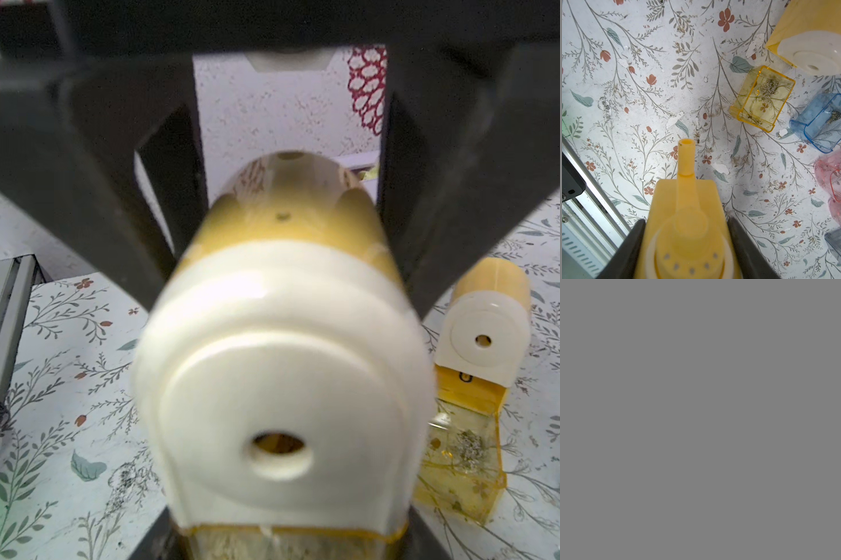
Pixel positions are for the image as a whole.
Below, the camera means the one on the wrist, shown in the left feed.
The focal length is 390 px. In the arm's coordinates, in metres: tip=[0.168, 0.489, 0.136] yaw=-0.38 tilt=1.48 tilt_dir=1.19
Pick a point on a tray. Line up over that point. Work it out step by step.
Tray: pixel (249, 558)
Spot straight below the gripper: (291, 527)
Offset right in the picture: about -0.008 m
Offset up in the picture: about -0.013 m
Picture right, in the arm's axes = (cos(yaw), sin(yaw)) = (cos(-0.38), sin(-0.38)) = (0.929, -0.371)
Picture up, in the arm's axes = (-sin(yaw), cos(yaw)) = (0.371, 0.929)
Move = offset right * picture right + offset up * picture up = -0.008 * (0.929, -0.371) + (-0.013) * (0.371, 0.929) = (-0.012, -0.009) m
Goal = tip + move = (0.168, 0.489) + (-0.012, -0.009) = (0.156, 0.480) m
Length of the move = sqrt((-0.012)^2 + (-0.009)^2) = 0.015 m
Already lined up (within 0.02 m)? 0.015 < 0.02, so yes
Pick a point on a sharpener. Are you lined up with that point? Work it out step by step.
Sharpener: pixel (282, 387)
Spot straight below the gripper: (291, 527)
Offset right in the picture: about 0.001 m
Offset up in the picture: about -0.017 m (measured parallel to the ground, though from here the point appears above the landing spot)
Picture right, in the arm's axes = (cos(yaw), sin(yaw)) = (cos(-0.38), sin(-0.38)) = (0.929, -0.371)
Picture up, in the arm's axes = (-sin(yaw), cos(yaw)) = (0.371, 0.929)
Move = offset right * picture right + offset up * picture up = 0.001 * (0.929, -0.371) + (-0.017) * (0.371, 0.929) = (-0.005, -0.016) m
Goal = tip + move = (0.168, 0.489) + (-0.005, -0.016) = (0.163, 0.473) m
Length of the move = sqrt((-0.005)^2 + (-0.016)^2) = 0.017 m
Lined up (within 0.02 m)? 0.017 < 0.02, so yes
